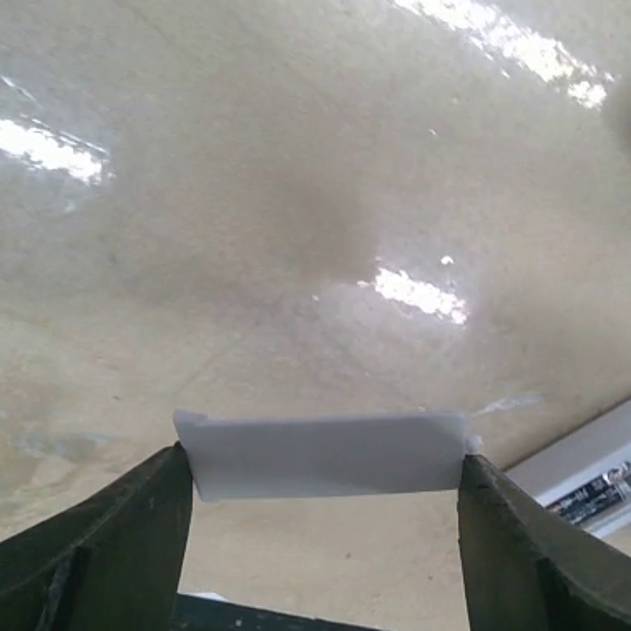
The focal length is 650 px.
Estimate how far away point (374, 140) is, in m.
0.177
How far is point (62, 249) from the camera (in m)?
0.177
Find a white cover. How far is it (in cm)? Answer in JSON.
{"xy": [324, 455], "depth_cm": 14.0}
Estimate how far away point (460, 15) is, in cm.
16.5
